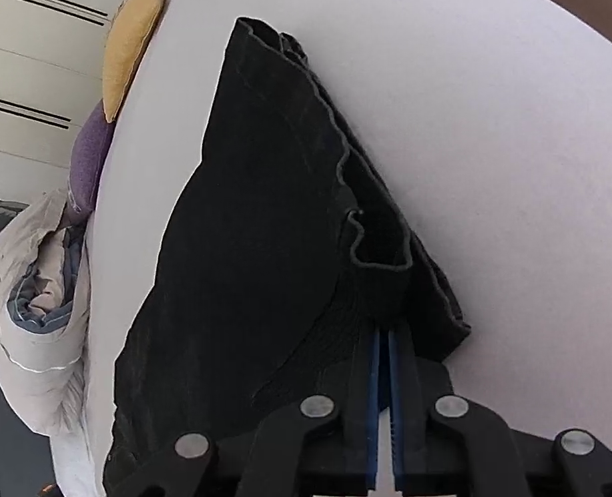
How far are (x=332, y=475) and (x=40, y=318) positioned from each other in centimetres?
118.6

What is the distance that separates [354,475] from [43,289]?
1.286 m

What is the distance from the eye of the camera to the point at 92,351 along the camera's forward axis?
1.031 m

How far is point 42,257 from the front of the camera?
1158mm

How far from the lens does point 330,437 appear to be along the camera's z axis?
0.077m

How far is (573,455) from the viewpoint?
54 mm

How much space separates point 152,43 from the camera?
0.999 metres

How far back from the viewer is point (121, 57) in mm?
1059

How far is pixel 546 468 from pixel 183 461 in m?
0.066

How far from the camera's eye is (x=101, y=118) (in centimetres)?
122.7

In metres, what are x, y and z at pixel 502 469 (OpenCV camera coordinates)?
(0.031, 0.038, 0.056)

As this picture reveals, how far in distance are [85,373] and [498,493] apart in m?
1.440

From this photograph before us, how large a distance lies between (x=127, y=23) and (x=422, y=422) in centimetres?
129.5

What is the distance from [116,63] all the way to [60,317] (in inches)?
29.69

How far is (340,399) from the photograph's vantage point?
0.286 ft

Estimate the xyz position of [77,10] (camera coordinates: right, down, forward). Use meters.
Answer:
(-1.733, -1.598, 2.226)

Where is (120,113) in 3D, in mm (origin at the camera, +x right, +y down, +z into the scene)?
(-617, -412, 1180)

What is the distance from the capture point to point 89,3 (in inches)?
88.75
